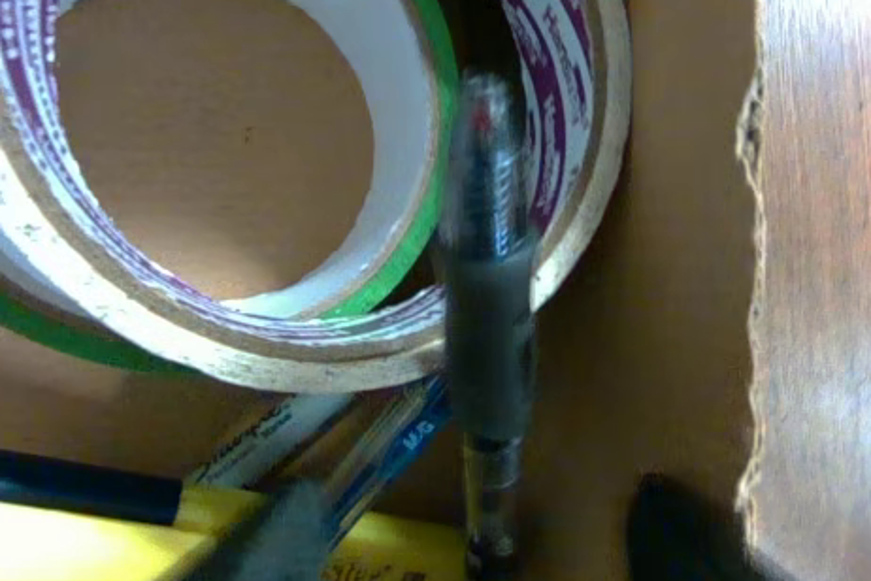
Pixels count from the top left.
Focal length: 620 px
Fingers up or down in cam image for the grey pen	up
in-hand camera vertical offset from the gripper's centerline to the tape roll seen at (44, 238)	up by 1.9 inches
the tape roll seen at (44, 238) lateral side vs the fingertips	left
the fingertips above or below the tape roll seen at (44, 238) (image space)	below
